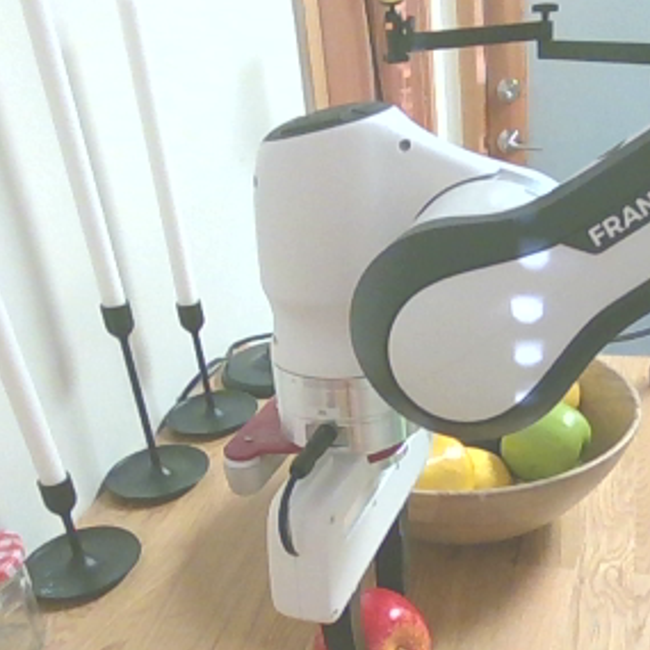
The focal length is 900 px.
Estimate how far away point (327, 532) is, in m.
0.468
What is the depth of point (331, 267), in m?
0.452
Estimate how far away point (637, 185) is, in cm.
34.2
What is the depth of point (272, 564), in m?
0.479
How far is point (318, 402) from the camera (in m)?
0.489
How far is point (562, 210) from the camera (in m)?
0.350
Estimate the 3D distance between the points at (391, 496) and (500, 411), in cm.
20.0
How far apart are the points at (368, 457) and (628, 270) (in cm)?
21.2
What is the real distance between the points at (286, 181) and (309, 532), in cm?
17.6
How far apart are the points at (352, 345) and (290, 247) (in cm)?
6.0
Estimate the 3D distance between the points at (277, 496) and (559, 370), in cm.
17.8
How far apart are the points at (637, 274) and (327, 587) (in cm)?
23.1
